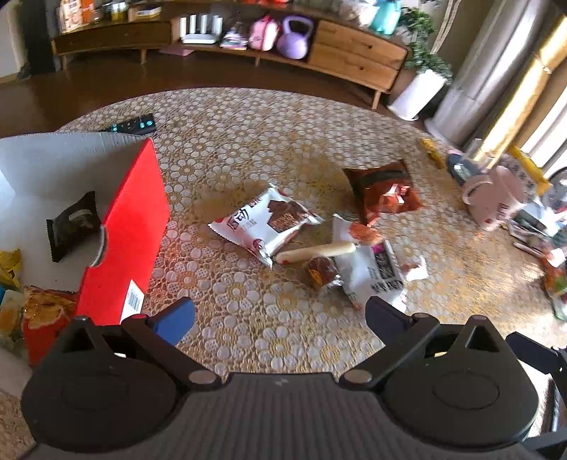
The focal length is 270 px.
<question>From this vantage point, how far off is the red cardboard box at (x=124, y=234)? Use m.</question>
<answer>Roughly 0.168 metres.</answer>
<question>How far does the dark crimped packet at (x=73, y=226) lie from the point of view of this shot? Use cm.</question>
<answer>About 21.3 centimetres from the camera.</answer>
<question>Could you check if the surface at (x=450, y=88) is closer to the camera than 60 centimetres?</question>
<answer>No.</answer>
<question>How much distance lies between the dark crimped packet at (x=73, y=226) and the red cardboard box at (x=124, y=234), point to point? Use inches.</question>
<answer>The distance is about 4.4 inches.</answer>
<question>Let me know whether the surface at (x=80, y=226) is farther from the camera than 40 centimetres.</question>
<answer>No.</answer>
